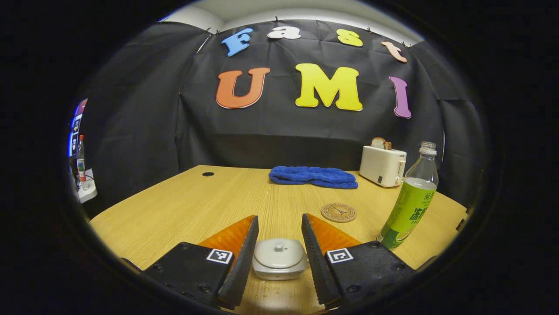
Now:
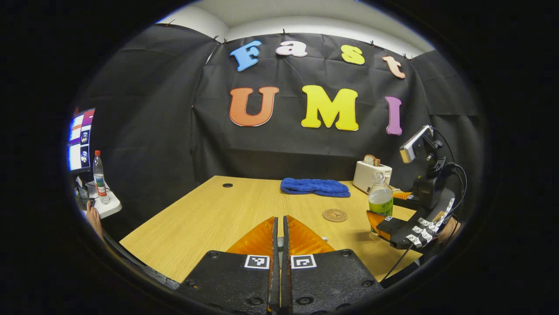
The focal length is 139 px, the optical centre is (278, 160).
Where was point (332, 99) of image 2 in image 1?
[330, 77]
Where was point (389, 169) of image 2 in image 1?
[403, 153]
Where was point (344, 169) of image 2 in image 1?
[348, 157]
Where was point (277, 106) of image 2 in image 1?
[268, 86]
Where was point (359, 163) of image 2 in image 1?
[366, 147]
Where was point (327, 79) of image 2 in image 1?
[323, 58]
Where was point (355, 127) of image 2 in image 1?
[359, 107]
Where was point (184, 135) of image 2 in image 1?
[170, 123]
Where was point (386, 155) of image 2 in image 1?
[396, 140]
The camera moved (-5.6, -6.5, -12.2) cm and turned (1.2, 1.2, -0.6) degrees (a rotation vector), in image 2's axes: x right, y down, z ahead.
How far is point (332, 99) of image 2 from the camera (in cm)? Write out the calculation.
Same point in image 1: (330, 77)
Lens distortion: too large to triangulate
Depth by eye ≈ 69.4 cm
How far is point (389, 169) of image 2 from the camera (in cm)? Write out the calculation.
Same point in image 1: (403, 153)
Lens distortion: too large to triangulate
Depth by eye ≈ 48.7 cm
